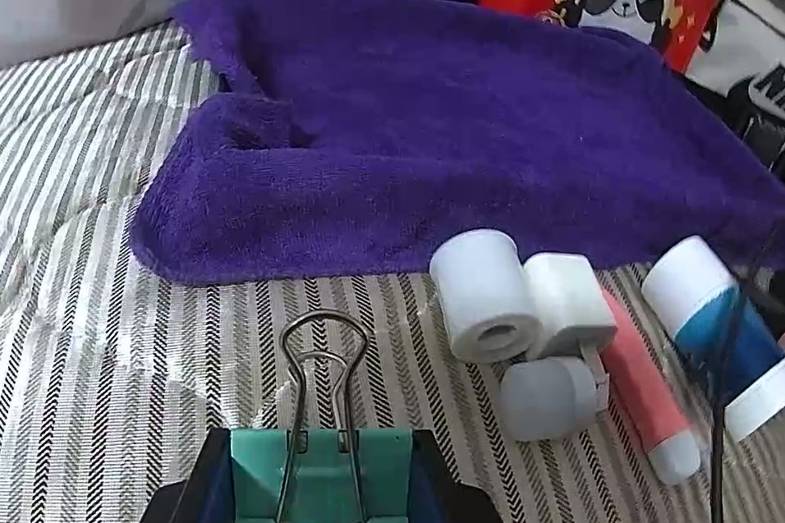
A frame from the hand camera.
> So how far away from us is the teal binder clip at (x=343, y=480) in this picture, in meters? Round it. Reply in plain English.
Seen from the camera, the teal binder clip at (x=343, y=480) lies at a depth of 0.10 m.
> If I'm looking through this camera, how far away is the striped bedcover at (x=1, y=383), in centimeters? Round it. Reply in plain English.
Relative to the camera, the striped bedcover at (x=1, y=383) sits at a depth of 13 cm.
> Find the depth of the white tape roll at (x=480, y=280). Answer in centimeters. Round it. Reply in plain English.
In this image, the depth of the white tape roll at (x=480, y=280) is roughly 14 cm.
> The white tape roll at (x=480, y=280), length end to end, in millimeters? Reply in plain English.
At full length, the white tape roll at (x=480, y=280) measures close to 41 mm.
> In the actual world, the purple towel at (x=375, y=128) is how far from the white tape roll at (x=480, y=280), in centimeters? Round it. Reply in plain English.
From the purple towel at (x=375, y=128) to the white tape roll at (x=480, y=280) it is 11 cm.
